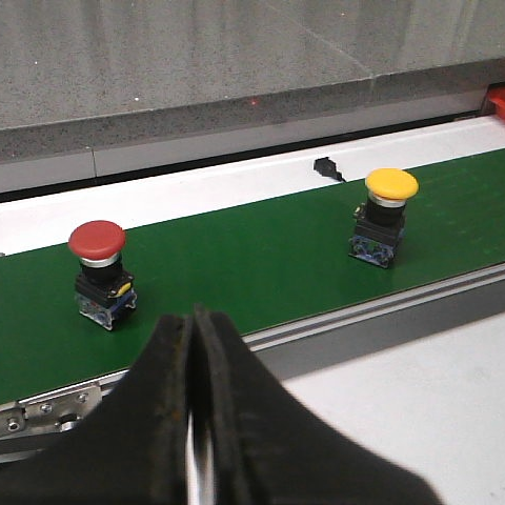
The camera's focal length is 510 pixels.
If this photo were flipped top-to-bottom, which side of the red button at (96, 241) would the yellow button at (388, 183) be on: left or right?
Answer:
right
If this photo were rotated a full 360 degrees, would the yellow button at (388, 183) end up to the right or left of the red button at (96, 241)?
Answer:
right
